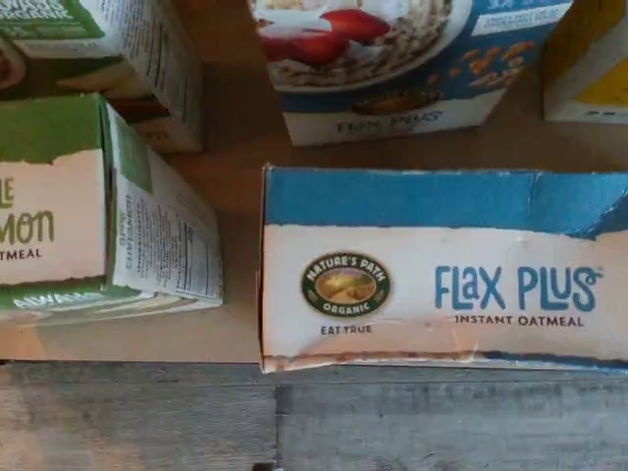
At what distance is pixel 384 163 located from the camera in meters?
0.398

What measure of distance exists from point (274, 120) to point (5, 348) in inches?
9.11

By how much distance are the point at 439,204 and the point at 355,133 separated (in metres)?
0.188

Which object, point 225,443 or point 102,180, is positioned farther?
point 225,443

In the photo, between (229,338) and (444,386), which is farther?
(444,386)

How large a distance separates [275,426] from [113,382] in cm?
13.1

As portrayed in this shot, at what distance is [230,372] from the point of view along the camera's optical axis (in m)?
0.463

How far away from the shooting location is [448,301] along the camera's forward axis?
19.2cm

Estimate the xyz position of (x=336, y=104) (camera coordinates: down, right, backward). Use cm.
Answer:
(-7.6, 0.7, -31.6)

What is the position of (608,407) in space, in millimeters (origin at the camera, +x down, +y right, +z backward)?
(123, 219, -455)

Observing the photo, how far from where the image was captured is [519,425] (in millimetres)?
455

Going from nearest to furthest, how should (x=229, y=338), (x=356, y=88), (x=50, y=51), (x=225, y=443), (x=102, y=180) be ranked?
(x=102, y=180) → (x=50, y=51) → (x=356, y=88) → (x=229, y=338) → (x=225, y=443)

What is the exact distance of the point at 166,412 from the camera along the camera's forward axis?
46.2 cm

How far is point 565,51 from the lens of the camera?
0.357 m

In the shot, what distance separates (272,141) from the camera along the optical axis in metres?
0.399

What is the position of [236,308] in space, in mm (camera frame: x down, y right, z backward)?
(41, -56, -388)

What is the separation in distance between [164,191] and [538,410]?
13.46 inches

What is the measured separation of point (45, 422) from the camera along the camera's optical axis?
464 mm

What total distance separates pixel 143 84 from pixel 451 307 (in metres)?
0.184

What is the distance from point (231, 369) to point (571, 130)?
0.990 ft

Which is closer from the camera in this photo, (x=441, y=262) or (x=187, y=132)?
(x=441, y=262)

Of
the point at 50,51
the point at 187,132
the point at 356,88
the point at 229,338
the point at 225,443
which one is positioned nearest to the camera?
the point at 50,51

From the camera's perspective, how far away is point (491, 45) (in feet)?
0.877
